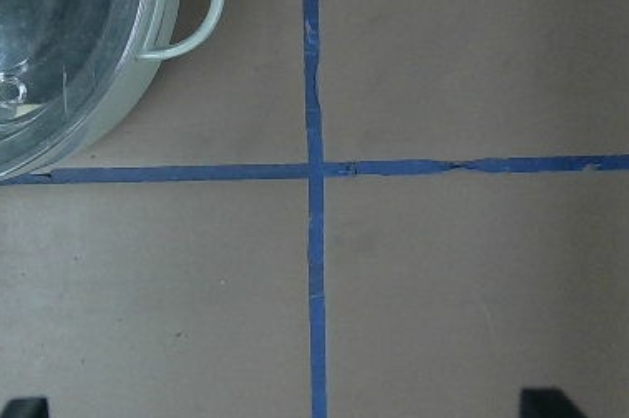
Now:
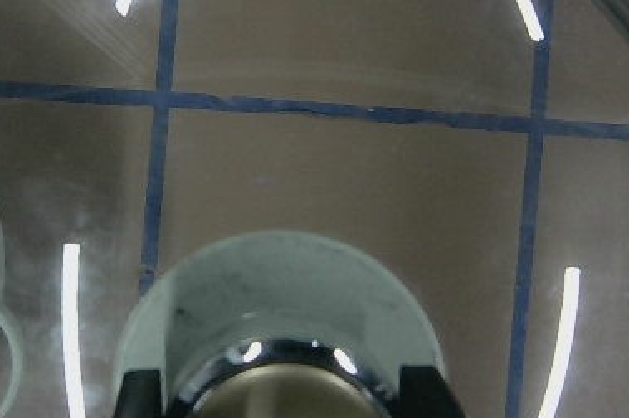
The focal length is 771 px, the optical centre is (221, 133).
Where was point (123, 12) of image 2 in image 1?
out of view
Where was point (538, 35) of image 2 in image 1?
out of view
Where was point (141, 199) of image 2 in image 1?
out of view
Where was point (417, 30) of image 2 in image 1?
out of view
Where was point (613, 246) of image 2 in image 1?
out of view
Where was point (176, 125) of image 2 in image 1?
out of view
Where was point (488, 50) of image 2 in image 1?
out of view
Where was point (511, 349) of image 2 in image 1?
out of view
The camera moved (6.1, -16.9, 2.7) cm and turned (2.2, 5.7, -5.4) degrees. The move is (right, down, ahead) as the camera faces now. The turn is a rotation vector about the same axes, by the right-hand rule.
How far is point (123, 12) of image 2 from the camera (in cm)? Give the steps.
Same point in image 1: out of view, so can't triangulate
Depth ≈ 42.7 cm
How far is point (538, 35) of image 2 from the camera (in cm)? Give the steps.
Same point in image 1: out of view, so can't triangulate
Depth ≈ 41.5 cm
